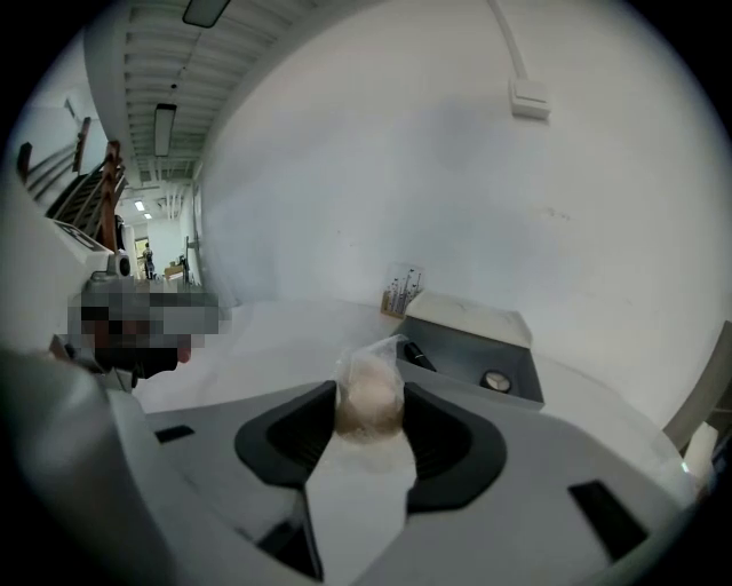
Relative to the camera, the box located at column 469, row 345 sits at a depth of 11.2 inches.
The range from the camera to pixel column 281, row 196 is 25.2 inches.
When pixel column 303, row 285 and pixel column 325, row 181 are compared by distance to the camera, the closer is pixel column 325, row 181.
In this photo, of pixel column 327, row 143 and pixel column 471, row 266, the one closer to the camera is pixel column 471, row 266.
